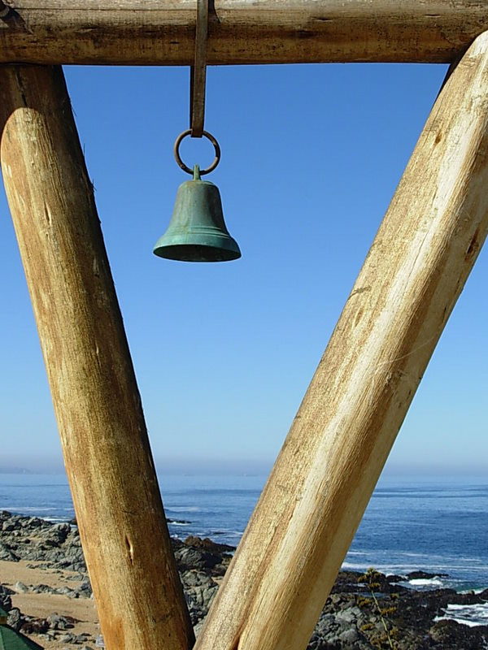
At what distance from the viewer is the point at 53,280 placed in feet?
6.55

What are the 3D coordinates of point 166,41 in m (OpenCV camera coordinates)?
(-0.21, -0.76, 2.10)

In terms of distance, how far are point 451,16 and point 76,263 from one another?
47.0 inches

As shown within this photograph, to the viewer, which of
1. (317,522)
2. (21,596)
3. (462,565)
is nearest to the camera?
(317,522)

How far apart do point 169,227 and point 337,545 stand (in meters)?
1.19

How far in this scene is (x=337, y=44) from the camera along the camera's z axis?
83.4 inches

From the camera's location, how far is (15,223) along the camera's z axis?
2.07 metres

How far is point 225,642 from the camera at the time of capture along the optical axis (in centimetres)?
184

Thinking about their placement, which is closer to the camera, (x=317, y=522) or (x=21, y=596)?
(x=317, y=522)

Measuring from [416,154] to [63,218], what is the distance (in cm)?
93

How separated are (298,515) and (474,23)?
1.37 metres

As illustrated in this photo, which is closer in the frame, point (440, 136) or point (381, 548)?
point (440, 136)

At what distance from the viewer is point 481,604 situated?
1347 centimetres

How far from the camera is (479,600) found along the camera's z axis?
13.7 metres

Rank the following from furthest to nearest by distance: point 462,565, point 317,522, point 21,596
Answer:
point 462,565
point 21,596
point 317,522

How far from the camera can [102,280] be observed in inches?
80.0

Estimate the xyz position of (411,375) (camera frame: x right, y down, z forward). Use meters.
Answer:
(0.41, 0.13, 1.92)

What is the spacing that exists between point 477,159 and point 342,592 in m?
10.8

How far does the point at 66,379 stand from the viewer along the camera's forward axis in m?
1.97

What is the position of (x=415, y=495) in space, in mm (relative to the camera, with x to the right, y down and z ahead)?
(14626, 14556, 66438)

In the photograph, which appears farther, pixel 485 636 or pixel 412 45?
pixel 485 636

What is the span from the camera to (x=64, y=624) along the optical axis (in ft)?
25.6

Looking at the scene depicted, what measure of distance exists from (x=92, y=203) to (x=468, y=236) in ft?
3.23
